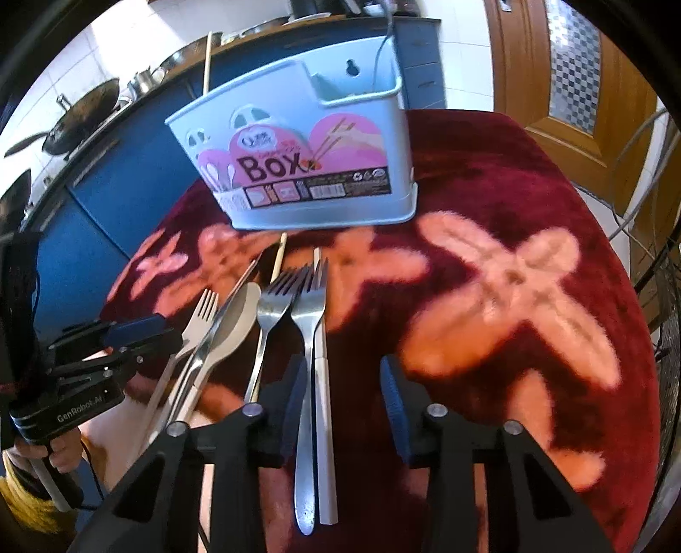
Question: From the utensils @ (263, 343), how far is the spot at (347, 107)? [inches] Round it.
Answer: ~6 inches

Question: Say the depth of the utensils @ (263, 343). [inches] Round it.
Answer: ~6 inches

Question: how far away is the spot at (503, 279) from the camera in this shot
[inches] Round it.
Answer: ~6 inches

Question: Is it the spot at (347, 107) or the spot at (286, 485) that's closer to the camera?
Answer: the spot at (286, 485)

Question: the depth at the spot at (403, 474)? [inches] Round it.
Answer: ~4 inches

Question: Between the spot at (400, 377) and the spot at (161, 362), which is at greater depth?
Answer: the spot at (161, 362)

